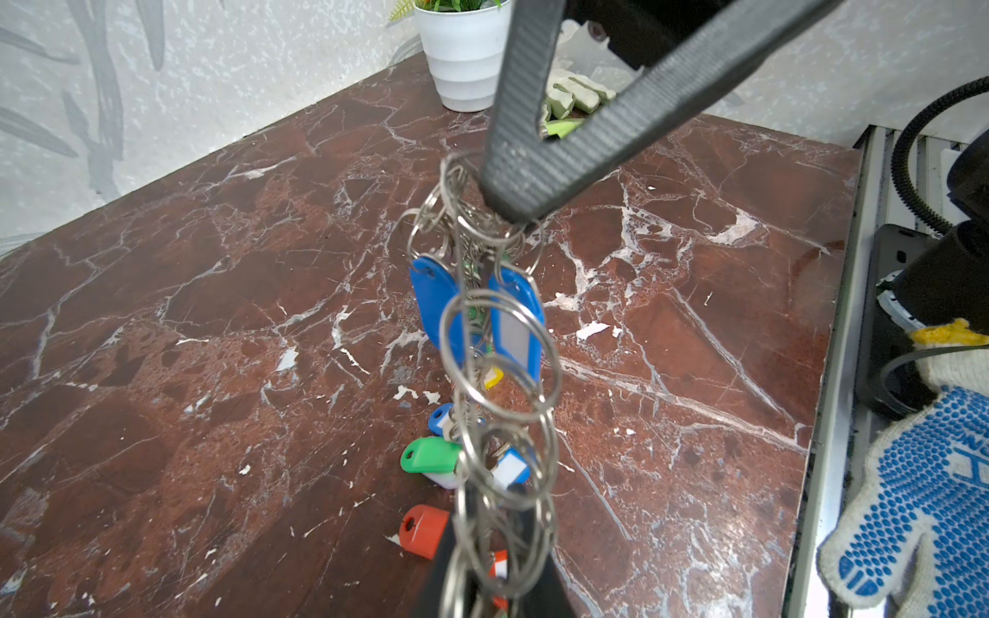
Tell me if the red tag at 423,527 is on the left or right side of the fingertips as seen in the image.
left
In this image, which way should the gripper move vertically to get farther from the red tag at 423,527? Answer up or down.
up
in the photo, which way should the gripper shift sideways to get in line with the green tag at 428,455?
left
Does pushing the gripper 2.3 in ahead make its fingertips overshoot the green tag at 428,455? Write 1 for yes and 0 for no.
0
